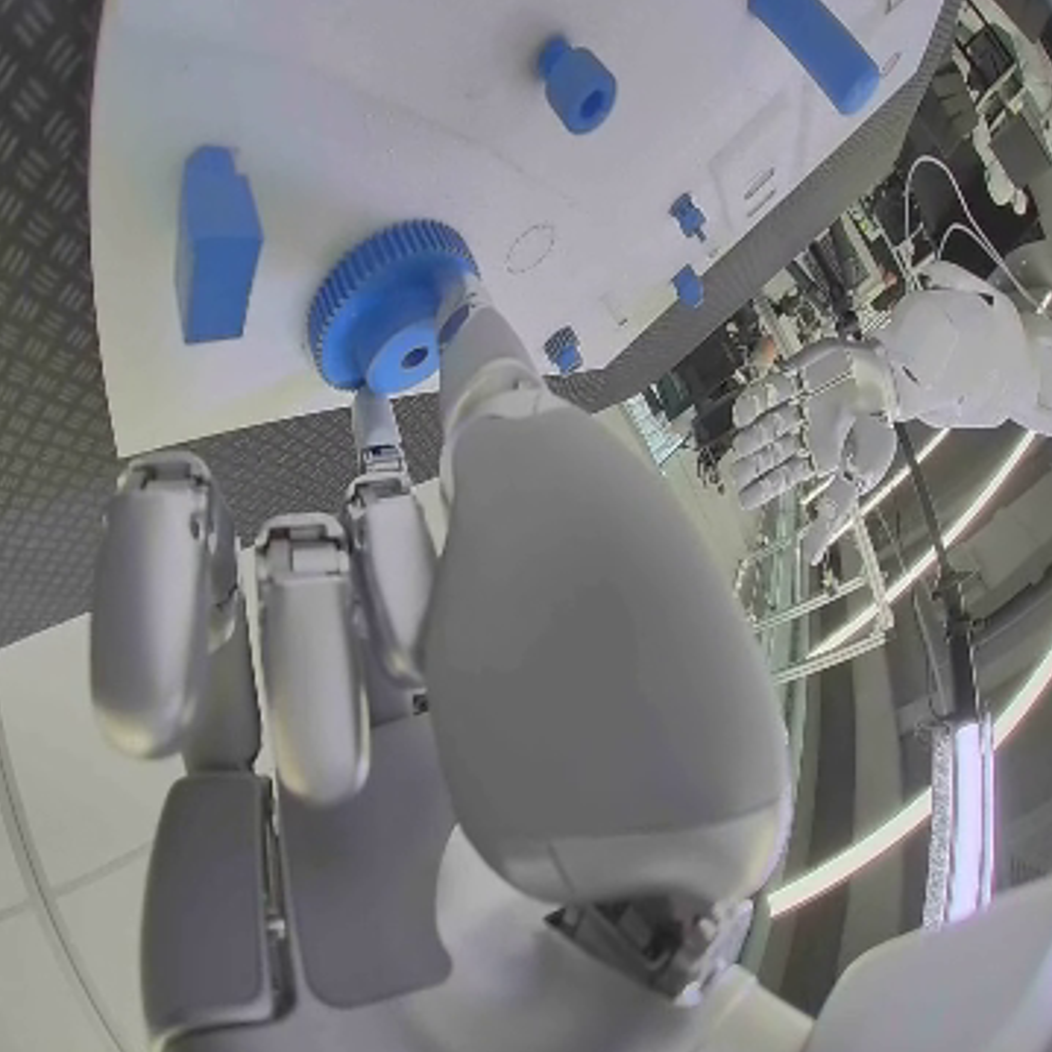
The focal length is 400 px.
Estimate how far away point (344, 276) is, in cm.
10.1
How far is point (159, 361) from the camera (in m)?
0.09
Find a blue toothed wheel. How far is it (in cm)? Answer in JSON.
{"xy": [373, 320], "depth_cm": 11.0}
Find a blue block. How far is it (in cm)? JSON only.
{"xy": [221, 232], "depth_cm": 5.1}
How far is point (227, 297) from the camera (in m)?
0.06
